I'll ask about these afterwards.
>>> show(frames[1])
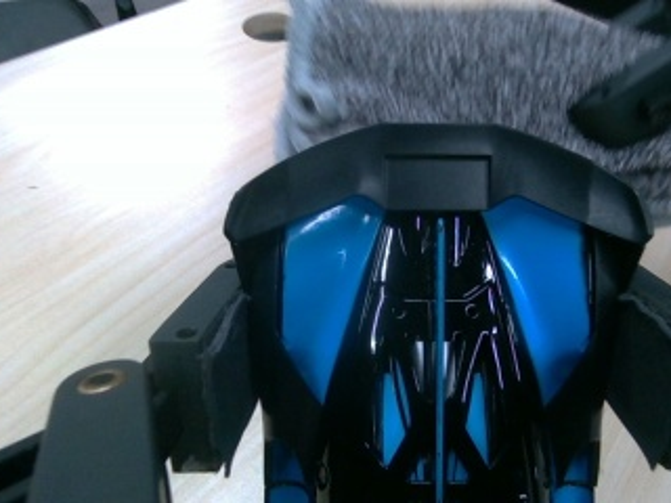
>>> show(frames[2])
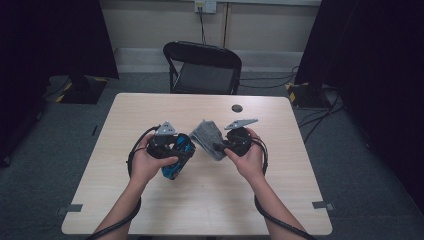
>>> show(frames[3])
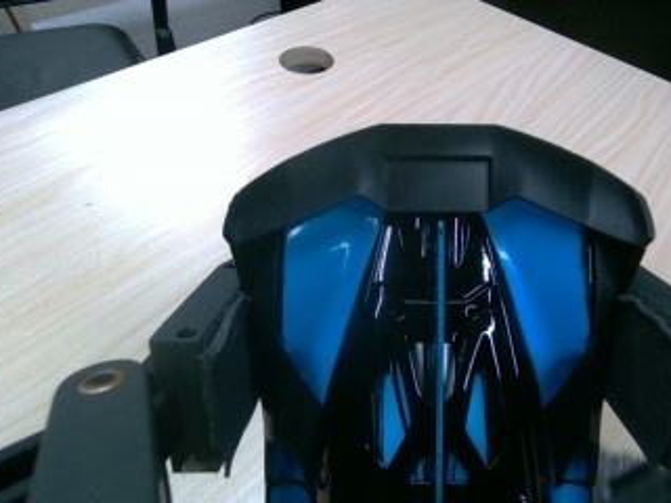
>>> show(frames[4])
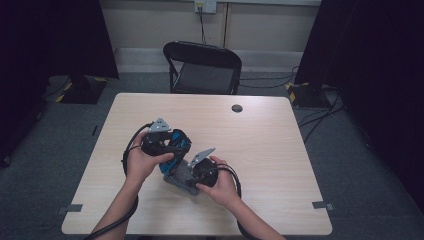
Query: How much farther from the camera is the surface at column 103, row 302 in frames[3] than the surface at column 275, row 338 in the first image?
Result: 0.180 metres
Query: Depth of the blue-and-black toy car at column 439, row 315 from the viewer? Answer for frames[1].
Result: ~0.071 metres
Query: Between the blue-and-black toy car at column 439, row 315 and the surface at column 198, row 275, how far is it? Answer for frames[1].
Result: ~0.193 metres
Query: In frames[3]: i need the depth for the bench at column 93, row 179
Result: ~0.312 metres
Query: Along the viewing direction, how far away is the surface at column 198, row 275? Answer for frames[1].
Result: ~0.243 metres
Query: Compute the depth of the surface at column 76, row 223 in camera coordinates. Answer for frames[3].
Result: ~0.289 metres
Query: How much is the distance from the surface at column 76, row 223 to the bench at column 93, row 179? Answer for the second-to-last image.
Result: ~0.038 metres
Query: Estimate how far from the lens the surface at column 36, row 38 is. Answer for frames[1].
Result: ~0.801 metres
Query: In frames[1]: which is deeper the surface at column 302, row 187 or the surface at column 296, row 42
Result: the surface at column 296, row 42
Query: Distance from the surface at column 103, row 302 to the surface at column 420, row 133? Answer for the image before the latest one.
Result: ~0.235 metres
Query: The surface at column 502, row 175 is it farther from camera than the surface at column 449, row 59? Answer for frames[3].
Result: no
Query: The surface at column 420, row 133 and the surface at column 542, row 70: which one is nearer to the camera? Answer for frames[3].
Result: the surface at column 420, row 133
